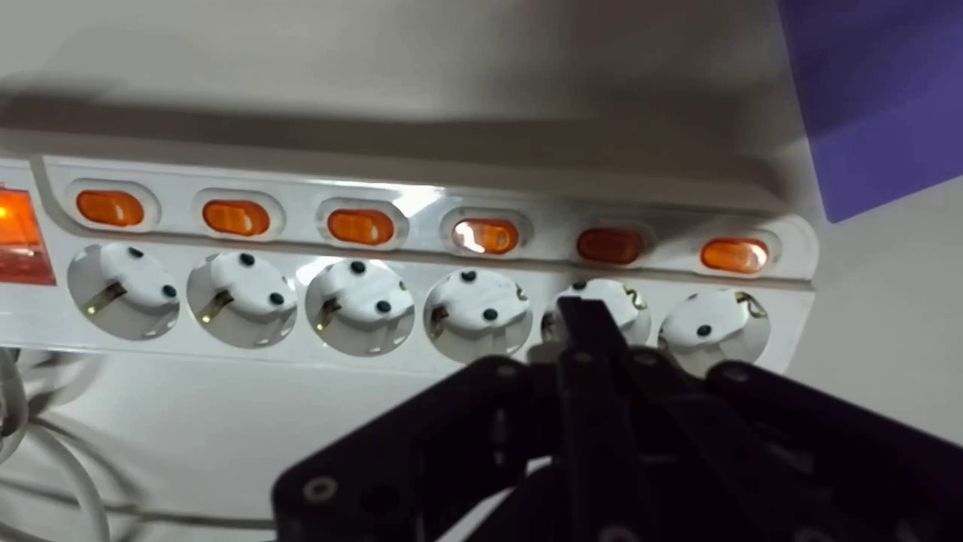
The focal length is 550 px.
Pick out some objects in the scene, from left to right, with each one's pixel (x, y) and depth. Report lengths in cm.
1. white cable: [13, 397]; 23.3 cm
2. white cable: [90, 502]; 27.5 cm
3. white power strip: [668, 275]; 19.2 cm
4. purple sheet: [879, 83]; 19.5 cm

